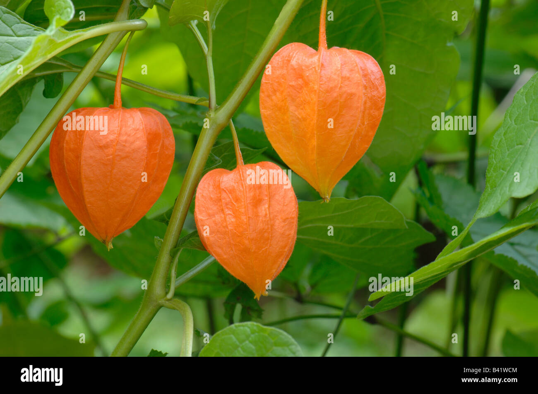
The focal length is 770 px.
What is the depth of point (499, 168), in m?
0.275
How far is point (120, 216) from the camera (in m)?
0.282
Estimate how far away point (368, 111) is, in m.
0.275
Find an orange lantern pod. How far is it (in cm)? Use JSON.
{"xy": [112, 164], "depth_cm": 27.7}
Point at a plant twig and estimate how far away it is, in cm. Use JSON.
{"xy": [342, 313], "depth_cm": 37.4}
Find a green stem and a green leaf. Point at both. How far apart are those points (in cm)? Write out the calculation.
Green stem: at (378, 321), depth ≈ 39.8 cm
Green leaf: at (361, 234), depth ≈ 34.5 cm
Offset across the image ≈ 5.0 cm
Depth offset = 39.8 − 34.5 = 5.3 cm
Distance = √(offset across the image² + depth offset²) = √(5.0² + 5.3²) = 7.3 cm
